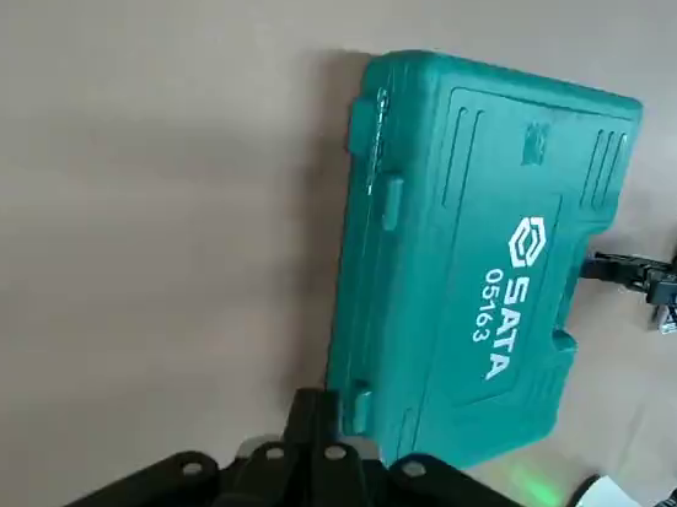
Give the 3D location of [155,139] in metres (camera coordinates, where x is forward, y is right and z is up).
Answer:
(0.270, -0.103, 0.064)

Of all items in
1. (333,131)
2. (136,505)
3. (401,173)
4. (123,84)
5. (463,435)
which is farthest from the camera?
(463,435)

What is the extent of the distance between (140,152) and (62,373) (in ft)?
0.45

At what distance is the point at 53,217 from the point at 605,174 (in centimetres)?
39.6

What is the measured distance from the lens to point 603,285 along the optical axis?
632mm

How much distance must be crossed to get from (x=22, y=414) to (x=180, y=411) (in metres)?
0.09

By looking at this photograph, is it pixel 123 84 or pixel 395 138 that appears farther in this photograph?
pixel 395 138

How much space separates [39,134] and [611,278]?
530 millimetres

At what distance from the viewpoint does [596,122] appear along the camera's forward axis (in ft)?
1.18

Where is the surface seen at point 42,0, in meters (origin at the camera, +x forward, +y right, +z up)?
(0.225, -0.139, 0.119)

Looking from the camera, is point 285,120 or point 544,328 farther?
point 544,328

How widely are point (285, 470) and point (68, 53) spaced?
0.23m

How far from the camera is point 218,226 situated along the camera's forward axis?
30.6 centimetres

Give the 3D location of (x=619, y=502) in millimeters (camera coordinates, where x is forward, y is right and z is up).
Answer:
(808, 489, -434)

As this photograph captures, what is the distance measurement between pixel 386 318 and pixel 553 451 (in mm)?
542

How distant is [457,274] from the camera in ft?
1.08

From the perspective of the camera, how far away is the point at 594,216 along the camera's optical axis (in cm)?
39.6

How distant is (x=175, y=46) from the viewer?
26.1cm

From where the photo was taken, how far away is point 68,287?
0.879ft

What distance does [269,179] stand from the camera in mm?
317

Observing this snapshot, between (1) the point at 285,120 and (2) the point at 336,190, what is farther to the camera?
(2) the point at 336,190

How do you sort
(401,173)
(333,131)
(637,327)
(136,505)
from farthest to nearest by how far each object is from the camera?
(637,327)
(333,131)
(401,173)
(136,505)

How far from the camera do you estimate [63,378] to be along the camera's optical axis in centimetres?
28.0
